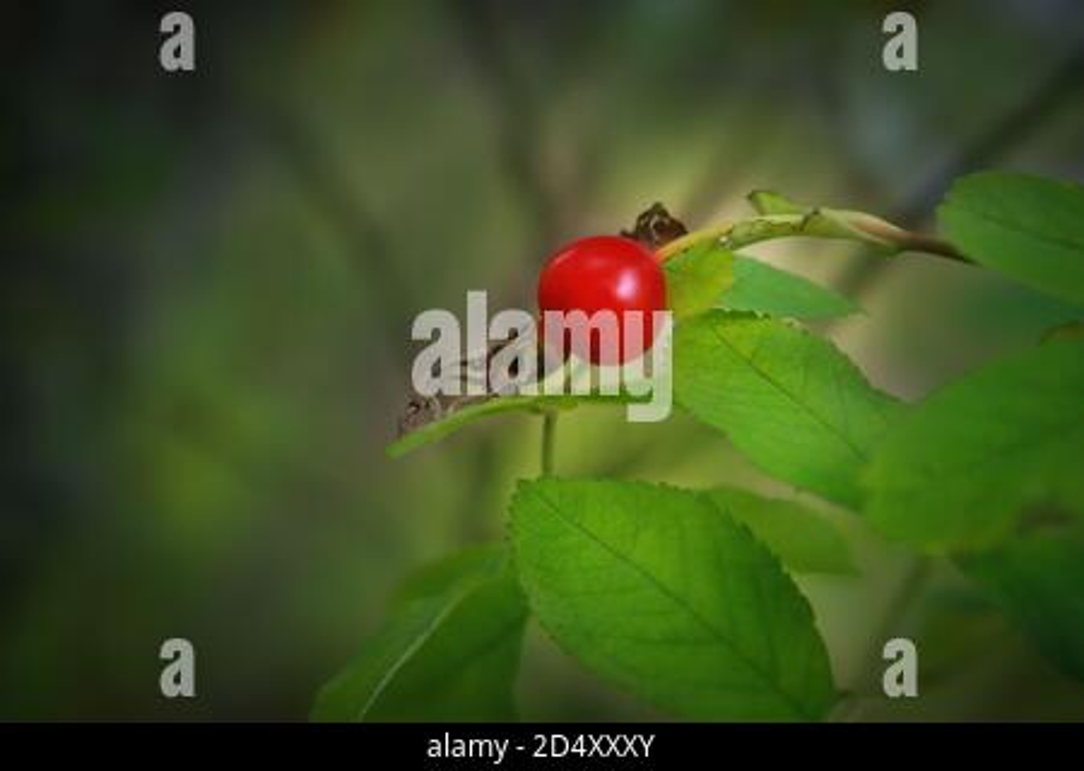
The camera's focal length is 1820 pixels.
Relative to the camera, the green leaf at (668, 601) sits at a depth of 0.166 metres.
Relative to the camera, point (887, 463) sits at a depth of 0.145 metres.
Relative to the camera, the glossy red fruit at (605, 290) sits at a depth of 0.188 metres.
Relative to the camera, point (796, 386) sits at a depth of 0.170 metres.
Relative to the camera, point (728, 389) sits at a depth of 0.171 metres.
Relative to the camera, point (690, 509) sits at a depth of 0.168 metres.
